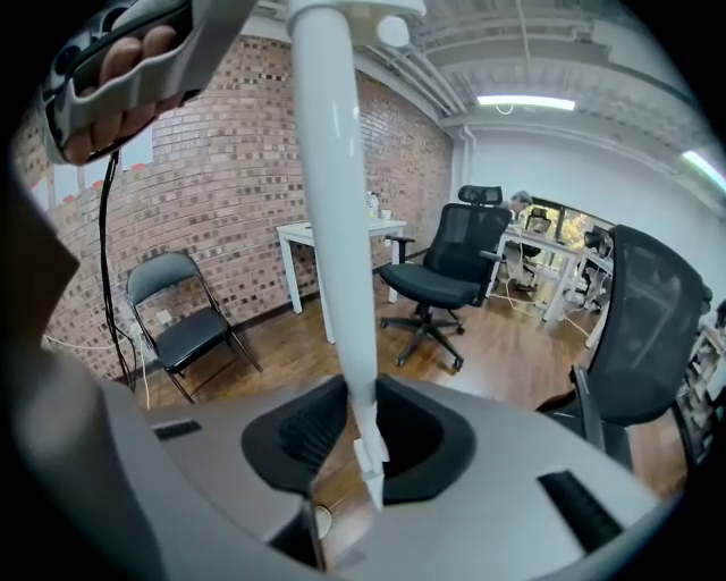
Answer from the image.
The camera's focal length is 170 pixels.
<question>Please tell me the depth of point (235, 158) as seen from the camera. Report lengths in centimetres.</question>
<answer>about 81.6 centimetres</answer>
<question>Point (254, 226) and point (302, 294): which one is nearer to the camera?</question>
<answer>point (254, 226)</answer>
<question>Between point (419, 188) and point (218, 286), what's closest to the camera?</question>
<answer>point (218, 286)</answer>
<question>In this picture, how far from the camera is point (415, 336)? Report lengths in centimetres.</question>
<answer>about 104.0 centimetres</answer>
<question>need distance point (419, 188) to point (415, 336)
Report lengths in centimetres.</question>
<answer>about 229.6 centimetres</answer>
